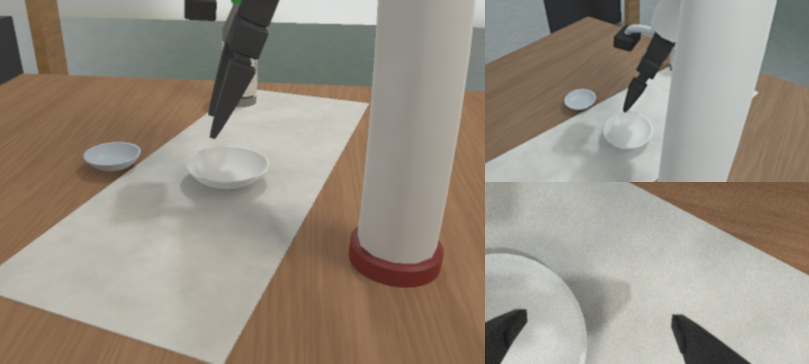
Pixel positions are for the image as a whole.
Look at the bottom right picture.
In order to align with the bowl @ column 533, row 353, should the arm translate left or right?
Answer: left
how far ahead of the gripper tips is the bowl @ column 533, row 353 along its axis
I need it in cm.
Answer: 3.2
